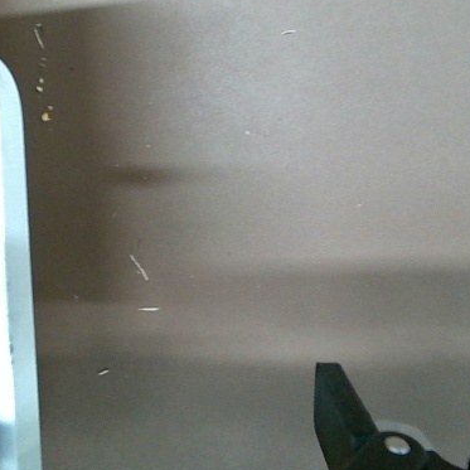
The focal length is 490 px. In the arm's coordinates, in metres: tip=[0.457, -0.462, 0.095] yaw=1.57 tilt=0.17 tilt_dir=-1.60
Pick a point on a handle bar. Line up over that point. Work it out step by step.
Handle bar: at (4, 261)
Where the gripper would land: (217, 287)
Offset right in the image ≈ -0.028 m
Offset up in the image ≈ 0.050 m
Image right, in the arm's axes = (cos(yaw), sin(yaw)) = (cos(1.57), sin(1.57)) = (0.001, 1.000)
Image up, in the arm's axes = (-sin(yaw), cos(yaw)) = (-1.000, 0.001)
Move = offset right * image right + offset up * image up = -0.028 * (0.001, 1.000) + 0.050 * (-1.000, 0.001) = (-0.050, -0.028) m
Goal = tip + move = (0.457, -0.462) + (-0.050, -0.028) = (0.407, -0.490) m
Distance to move = sqrt((-0.050)^2 + (-0.028)^2) = 0.057 m
Lined up already (within 0.02 m)? 0.057 >= 0.02, so no
